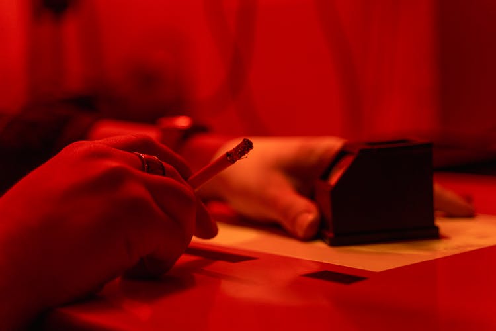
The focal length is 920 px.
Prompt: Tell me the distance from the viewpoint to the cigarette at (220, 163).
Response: 47.7 centimetres.

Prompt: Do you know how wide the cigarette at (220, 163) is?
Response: 0.7 centimetres.

